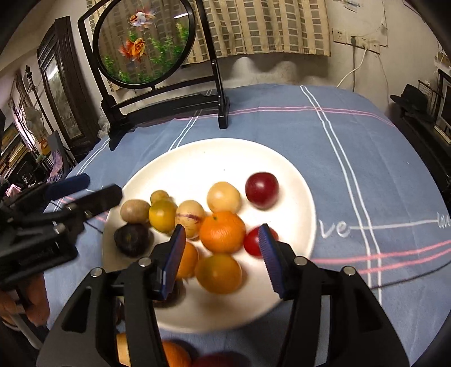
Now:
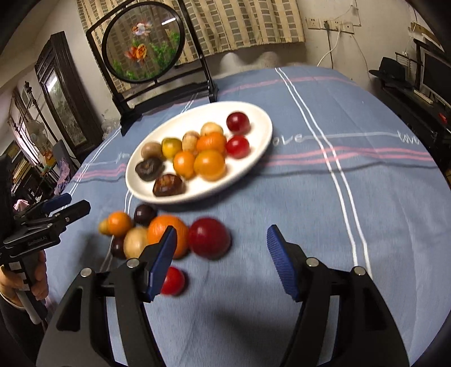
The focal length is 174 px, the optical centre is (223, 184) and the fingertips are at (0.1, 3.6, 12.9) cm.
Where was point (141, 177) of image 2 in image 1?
[122, 251]
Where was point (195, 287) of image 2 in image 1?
out of view
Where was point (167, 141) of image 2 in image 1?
[156, 206]
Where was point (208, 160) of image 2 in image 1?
[219, 273]
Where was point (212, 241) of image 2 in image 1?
out of view
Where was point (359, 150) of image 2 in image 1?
[405, 257]
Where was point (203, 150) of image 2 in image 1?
[211, 251]
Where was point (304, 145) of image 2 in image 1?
[347, 243]
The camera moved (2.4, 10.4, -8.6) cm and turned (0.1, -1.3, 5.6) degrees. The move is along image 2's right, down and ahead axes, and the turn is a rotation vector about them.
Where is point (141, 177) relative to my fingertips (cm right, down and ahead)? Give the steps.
Match in image 1: (122, 251)
Lens distortion: too large to triangulate
Depth by eye ≈ 26.2 cm
Right of the camera ≈ -13.4 cm
Down from the camera ≈ -1.1 cm
Offset = (right, down, depth) - fingertips = (-13.4, -1.1, 26.2) - (0.1, 3.6, 12.9) = (-13.5, -4.7, 13.3) cm
Would the fingertips close on that exact spot? no
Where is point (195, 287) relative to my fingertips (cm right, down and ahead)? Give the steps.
Match in image 1: out of view, so can't triangulate
Depth by eye ≈ 14.5 cm
Right of the camera ≈ -2.7 cm
Down from the camera ≈ 10.0 cm
Offset = (right, down, depth) - fingertips = (-2.7, 10.0, 14.5) - (0.1, 3.6, 12.9) = (-2.8, 6.4, 1.6) cm
Would the fingertips close on that exact spot? no
